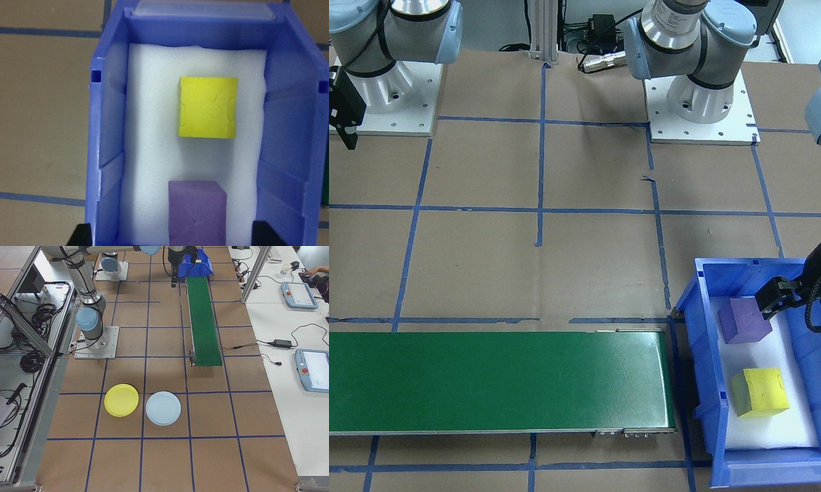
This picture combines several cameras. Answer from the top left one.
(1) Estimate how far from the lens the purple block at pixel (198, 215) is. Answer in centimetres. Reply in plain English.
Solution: The purple block at pixel (198, 215) is at a depth of 27.2 centimetres.
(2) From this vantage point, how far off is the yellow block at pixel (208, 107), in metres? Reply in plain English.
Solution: The distance between the lens and the yellow block at pixel (208, 107) is 0.269 metres.
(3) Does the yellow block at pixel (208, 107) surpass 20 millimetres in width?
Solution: Yes.
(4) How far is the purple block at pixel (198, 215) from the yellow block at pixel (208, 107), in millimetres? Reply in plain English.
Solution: The distance of the purple block at pixel (198, 215) from the yellow block at pixel (208, 107) is about 112 millimetres.
